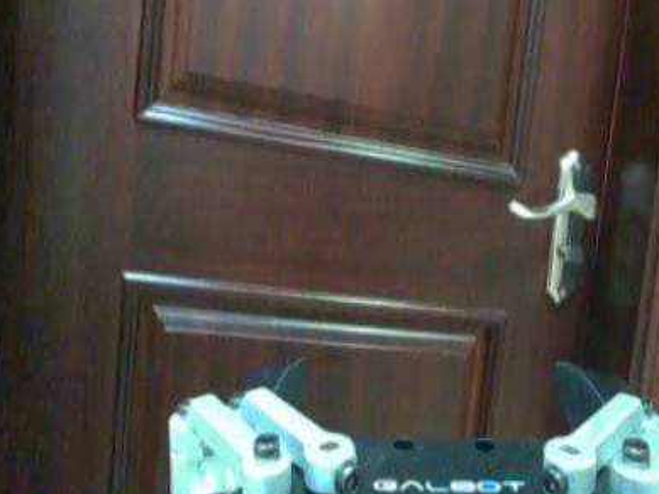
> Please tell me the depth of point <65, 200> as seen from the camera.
0.597 meters
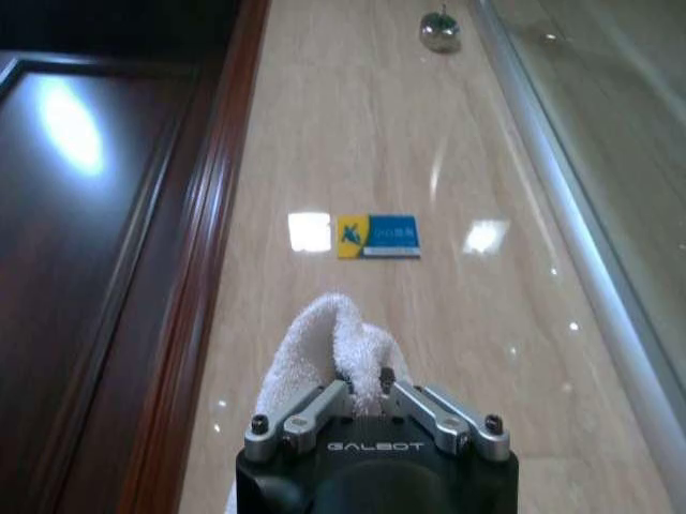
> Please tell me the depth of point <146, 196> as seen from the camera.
0.671 meters
